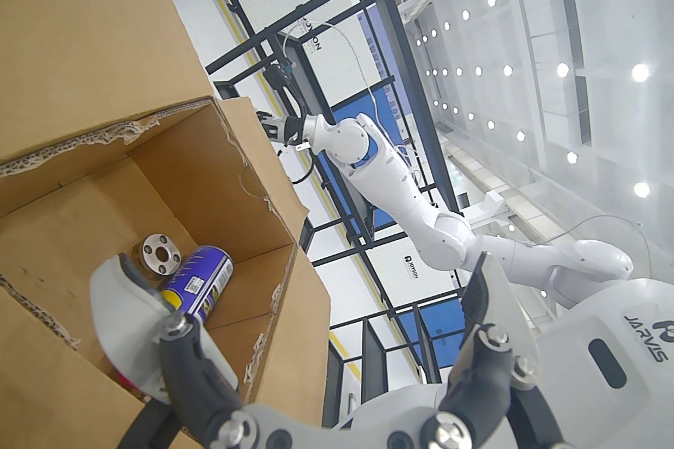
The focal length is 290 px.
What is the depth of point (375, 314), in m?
1.939
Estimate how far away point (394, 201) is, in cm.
60.6
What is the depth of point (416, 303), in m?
1.759
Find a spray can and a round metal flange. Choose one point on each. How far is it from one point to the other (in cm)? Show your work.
Spray can: at (198, 280), depth ≈ 34.5 cm
Round metal flange: at (149, 258), depth ≈ 33.3 cm
Gap in the image plane ≈ 6.2 cm
Depth gap = 34.5 - 33.3 = 1.2 cm
Total distance = √(gap in the image plane² + depth gap²) = √(6.2² + 1.2²) = 6.3 cm
